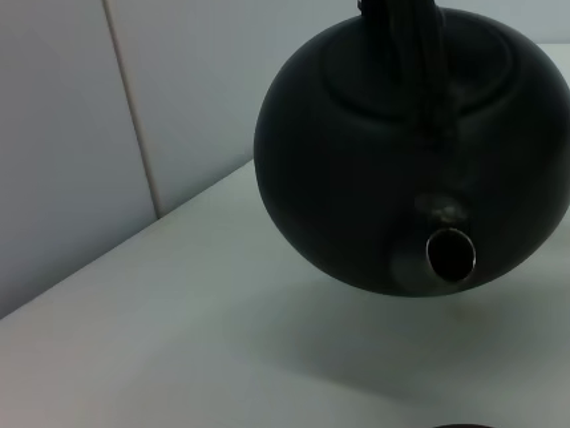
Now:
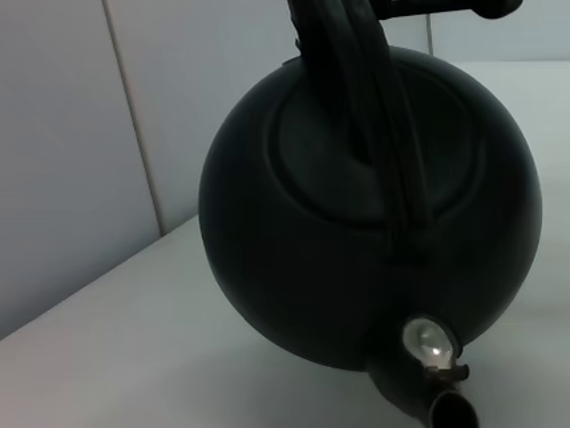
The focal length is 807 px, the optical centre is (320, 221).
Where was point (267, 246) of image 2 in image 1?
moved
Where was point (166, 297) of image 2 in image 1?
[163, 280]
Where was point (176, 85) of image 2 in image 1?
[172, 66]
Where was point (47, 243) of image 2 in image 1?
[41, 226]
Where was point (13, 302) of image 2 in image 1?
[8, 285]
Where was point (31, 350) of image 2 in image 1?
[26, 333]
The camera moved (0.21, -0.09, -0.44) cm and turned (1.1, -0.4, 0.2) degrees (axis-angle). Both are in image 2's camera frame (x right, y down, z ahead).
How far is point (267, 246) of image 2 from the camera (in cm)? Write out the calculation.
Match in image 1: it moved, so can't triangulate
Estimated depth ≈ 25.5 cm
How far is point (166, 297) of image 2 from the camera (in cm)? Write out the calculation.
Match in image 1: (163, 280)
Lens distortion: small
With the camera's turn undone = (163, 280) rotated by (-1.1, 0.4, -0.2) degrees = (169, 296)
Disparity in x = 169 - 166 = 3 px, too small to triangulate
Estimated depth ≈ 44.7 cm
